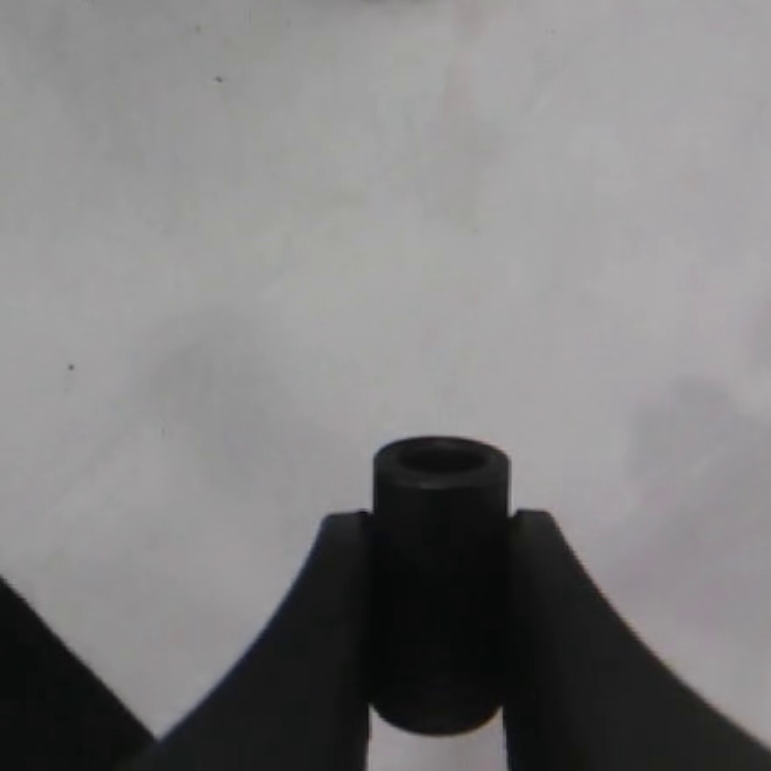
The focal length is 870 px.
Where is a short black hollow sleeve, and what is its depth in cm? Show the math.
Pixel: (440, 604)
Edge pixels: (440, 436), (440, 734)
Size in the image = 734 - 436 = 298 px
Physical size ≈ 3.6 cm
Depth = focal length · physical size / size in the image = 870 · 3.6 / 298 = 10.5 cm
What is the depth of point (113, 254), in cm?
28.2
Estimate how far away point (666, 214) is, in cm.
28.8
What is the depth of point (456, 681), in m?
0.105
